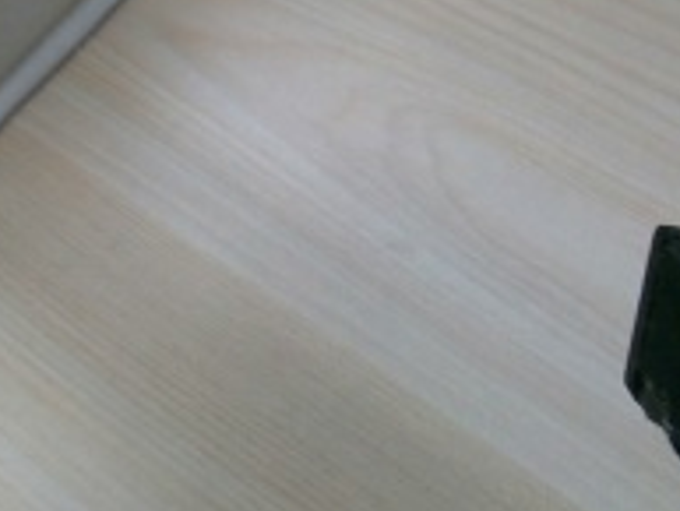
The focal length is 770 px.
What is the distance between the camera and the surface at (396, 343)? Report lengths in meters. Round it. I'd estimate 0.21m.
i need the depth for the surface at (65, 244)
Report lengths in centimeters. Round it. I'd say 21cm.
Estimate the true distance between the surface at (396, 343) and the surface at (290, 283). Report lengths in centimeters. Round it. ~3cm
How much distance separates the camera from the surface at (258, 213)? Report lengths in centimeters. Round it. About 22cm.
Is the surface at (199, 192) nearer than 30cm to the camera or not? yes
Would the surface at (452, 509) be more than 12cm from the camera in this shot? yes
